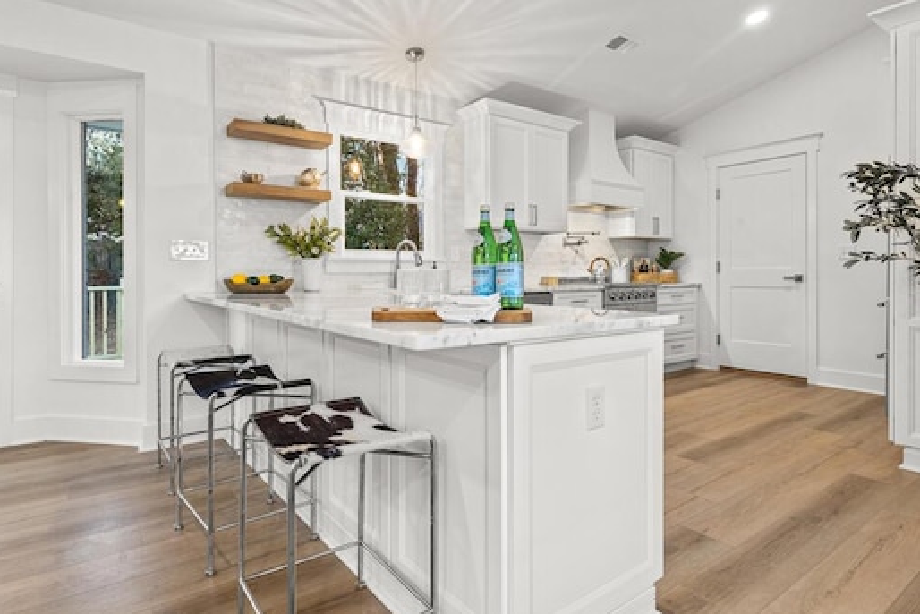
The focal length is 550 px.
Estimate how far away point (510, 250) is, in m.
1.51
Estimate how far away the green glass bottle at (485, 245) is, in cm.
162.8
